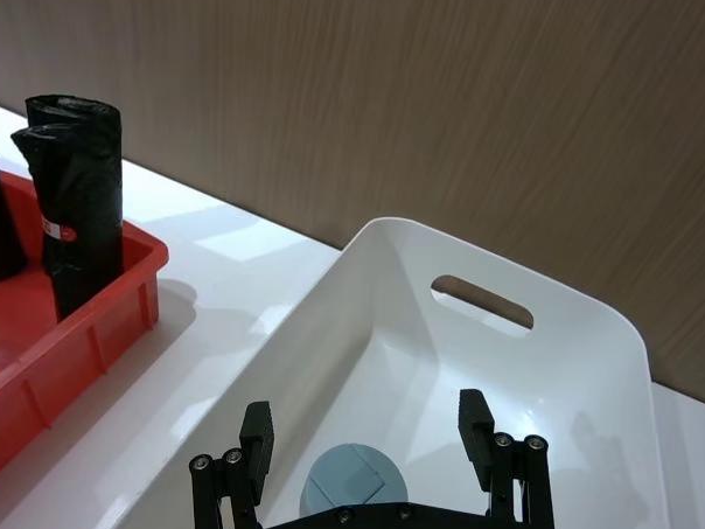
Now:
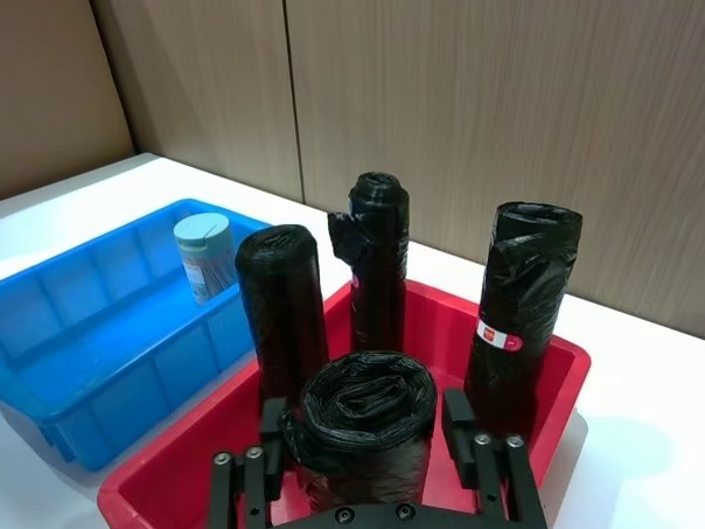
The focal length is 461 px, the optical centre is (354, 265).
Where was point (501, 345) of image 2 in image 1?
[58, 235]
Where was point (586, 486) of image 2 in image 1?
[170, 364]
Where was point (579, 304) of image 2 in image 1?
[244, 216]
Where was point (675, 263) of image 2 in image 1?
[308, 180]
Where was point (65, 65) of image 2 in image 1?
out of view
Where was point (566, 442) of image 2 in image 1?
[170, 330]
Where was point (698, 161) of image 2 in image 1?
[309, 87]
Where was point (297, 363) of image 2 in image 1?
out of view
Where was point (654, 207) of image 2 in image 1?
[286, 127]
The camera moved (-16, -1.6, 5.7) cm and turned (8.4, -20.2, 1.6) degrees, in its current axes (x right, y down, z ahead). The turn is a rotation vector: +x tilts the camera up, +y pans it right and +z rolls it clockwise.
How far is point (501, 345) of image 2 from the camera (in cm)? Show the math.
Same point in image 1: (58, 235)
Lens distortion: small
Corrected for the turn = (58, 235) rotated by (-8.4, 20.2, -1.6) degrees = (252, 308)
Shift in x = 252 - 501 = -249 px
Pixels from centre = 252 - 354 = -102 px
Depth = (focal length * move right - pixels from centre * move ahead) / shift = (461 * (-16) - (-102) * 5.7) / (-249) = (-7376 - (-581.4)) / (-249) = -6794.6 / (-249) = 27.3 cm
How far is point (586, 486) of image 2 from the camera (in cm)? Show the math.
Same point in image 1: (170, 364)
Lens distortion: small
Corrected for the turn = (170, 364) rotated by (-8.4, 20.2, -1.6) degrees = (341, 431)
Shift in x = 341 - 586 = -245 px
Pixels from centre = 341 - 354 = -13 px
Depth = (focal length * move right - pixels from centre * move ahead) / shift = (461 * (-16) - (-13) * 5.7) / (-245) = (-7376 - (-74.1)) / (-245) = -7301.9 / (-245) = 29.8 cm
